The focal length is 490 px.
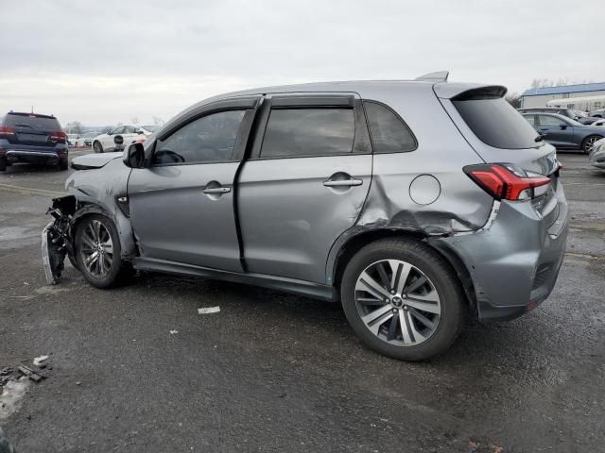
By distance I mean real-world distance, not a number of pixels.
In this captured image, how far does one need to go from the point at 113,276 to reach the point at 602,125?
18215mm

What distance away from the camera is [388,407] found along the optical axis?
2.72 metres

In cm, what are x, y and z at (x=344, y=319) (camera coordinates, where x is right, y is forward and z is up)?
(34, 395, -74)

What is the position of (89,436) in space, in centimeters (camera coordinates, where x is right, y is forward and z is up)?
(-108, 250, -107)

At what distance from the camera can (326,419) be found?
261 centimetres

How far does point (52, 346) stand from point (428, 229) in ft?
8.96

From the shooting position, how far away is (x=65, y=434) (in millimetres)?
2520

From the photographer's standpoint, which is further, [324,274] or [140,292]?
[140,292]

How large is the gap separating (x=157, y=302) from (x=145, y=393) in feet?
5.03

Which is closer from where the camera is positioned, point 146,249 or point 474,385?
point 474,385

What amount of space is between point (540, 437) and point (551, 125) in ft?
56.6

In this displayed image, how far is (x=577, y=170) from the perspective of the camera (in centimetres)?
1302

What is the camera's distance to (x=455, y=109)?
10.1 feet

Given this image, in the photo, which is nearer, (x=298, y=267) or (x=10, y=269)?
(x=298, y=267)

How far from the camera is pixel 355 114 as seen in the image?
3.31 m

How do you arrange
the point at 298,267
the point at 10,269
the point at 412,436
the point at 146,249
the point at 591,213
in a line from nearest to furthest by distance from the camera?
the point at 412,436, the point at 298,267, the point at 146,249, the point at 10,269, the point at 591,213

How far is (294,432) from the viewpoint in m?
2.51

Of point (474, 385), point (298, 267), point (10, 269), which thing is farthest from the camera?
point (10, 269)

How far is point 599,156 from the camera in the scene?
1133 cm

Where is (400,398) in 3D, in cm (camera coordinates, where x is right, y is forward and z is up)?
(55, 280, -98)

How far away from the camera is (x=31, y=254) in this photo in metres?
6.09

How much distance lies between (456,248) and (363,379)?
3.18 feet

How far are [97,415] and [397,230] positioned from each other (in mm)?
2020
